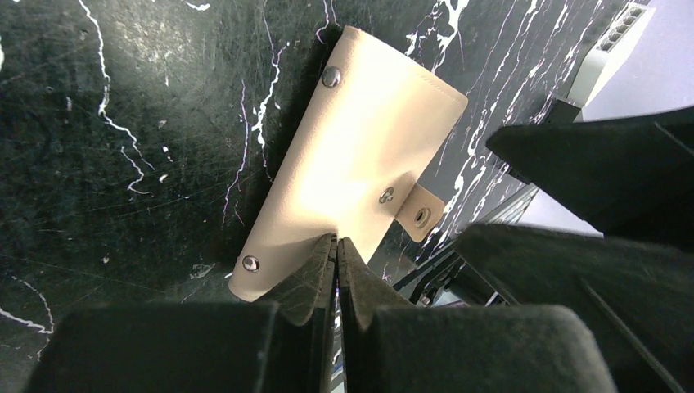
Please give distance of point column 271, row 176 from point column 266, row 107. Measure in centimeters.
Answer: 2.8 centimeters.
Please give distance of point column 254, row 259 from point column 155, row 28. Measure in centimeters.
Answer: 8.5 centimeters.
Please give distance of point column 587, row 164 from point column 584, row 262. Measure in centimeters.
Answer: 8.6 centimeters.
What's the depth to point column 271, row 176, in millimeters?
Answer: 132 millimeters.
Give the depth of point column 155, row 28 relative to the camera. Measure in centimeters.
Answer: 7.8 centimeters.
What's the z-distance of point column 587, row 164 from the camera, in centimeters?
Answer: 16.4 centimeters.
